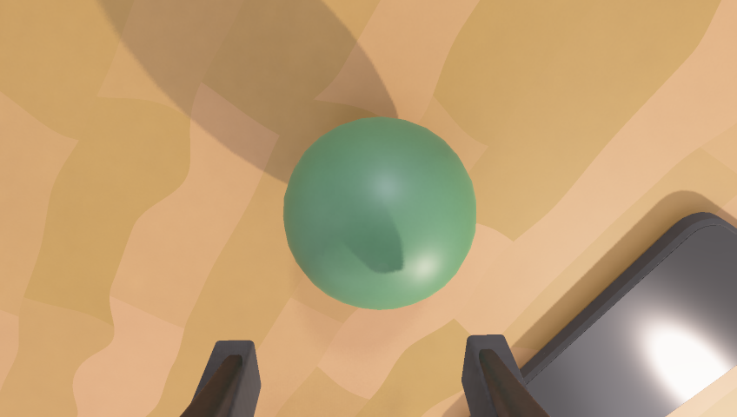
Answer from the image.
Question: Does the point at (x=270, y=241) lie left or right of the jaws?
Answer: Left!

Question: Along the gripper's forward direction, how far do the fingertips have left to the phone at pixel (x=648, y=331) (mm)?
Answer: It's 62 mm.

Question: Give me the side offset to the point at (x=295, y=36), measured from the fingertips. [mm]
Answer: 19 mm left.

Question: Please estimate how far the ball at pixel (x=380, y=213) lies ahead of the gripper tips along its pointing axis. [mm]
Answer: 18 mm ahead.

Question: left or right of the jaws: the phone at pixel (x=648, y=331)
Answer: I'm going with right.

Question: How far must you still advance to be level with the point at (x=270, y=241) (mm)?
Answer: Close to 73 mm.

